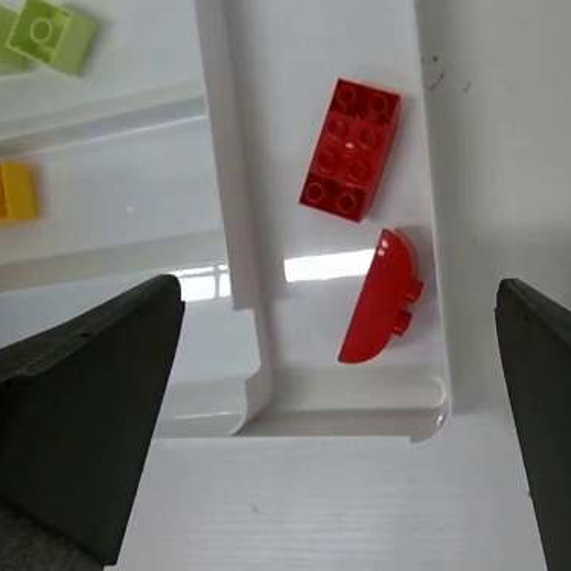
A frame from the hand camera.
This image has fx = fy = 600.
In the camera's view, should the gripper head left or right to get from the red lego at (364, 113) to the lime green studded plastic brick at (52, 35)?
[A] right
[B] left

B

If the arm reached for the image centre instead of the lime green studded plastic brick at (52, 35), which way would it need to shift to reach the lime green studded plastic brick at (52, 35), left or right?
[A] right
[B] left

B

